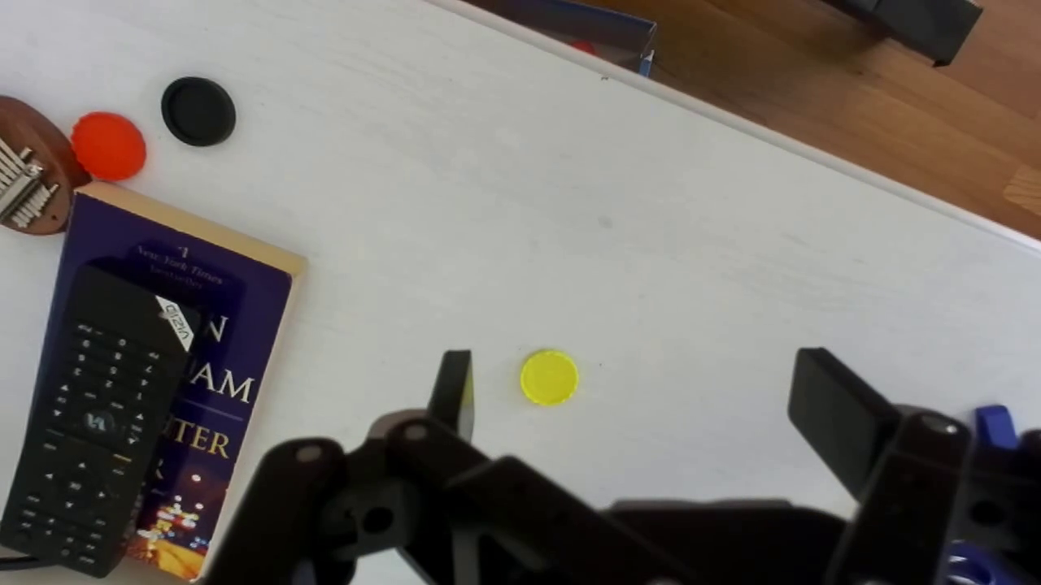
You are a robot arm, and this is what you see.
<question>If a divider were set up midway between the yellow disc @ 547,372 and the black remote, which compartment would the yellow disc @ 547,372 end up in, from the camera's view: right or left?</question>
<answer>right</answer>
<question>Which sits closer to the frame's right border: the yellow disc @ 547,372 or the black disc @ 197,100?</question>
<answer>the yellow disc</answer>
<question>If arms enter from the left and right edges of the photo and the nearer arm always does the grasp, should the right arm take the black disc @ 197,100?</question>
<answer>no</answer>
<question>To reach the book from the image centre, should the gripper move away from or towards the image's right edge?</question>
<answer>away from</answer>
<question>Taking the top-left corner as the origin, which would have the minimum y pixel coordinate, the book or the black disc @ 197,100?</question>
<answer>the black disc</answer>
